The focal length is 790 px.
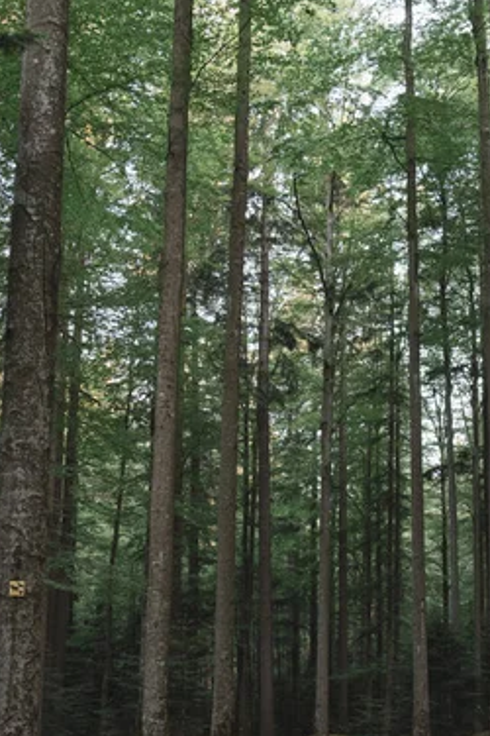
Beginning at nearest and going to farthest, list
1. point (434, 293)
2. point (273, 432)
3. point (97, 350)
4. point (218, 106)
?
point (218, 106) < point (97, 350) < point (434, 293) < point (273, 432)

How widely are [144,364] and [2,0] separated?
364 inches

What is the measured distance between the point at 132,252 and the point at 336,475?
13.1 metres

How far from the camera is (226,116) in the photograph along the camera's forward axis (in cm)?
1834

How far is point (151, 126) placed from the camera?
46.8ft

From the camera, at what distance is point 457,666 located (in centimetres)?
1897

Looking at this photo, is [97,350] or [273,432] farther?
[273,432]

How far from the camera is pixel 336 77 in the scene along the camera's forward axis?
57.0ft

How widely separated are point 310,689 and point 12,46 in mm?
26584

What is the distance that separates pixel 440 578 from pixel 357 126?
27.2 meters

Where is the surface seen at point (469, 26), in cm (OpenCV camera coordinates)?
(461, -693, 1690)

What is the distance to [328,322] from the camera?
19.4 metres

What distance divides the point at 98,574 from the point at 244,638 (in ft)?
30.9

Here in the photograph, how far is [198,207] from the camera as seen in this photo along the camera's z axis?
795 inches

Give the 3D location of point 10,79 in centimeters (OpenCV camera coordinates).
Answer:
(-309, -378, 1104)

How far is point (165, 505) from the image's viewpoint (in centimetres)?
1141

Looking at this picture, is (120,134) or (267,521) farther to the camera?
(267,521)

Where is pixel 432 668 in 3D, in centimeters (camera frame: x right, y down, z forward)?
(467, 746, 1888)

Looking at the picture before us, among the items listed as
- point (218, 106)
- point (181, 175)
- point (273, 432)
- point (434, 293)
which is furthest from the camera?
point (273, 432)

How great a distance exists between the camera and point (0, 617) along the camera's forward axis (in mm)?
6295

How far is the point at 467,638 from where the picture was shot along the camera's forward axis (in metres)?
23.8

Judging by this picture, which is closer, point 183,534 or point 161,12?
point 161,12

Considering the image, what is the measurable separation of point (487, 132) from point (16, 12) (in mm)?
8587
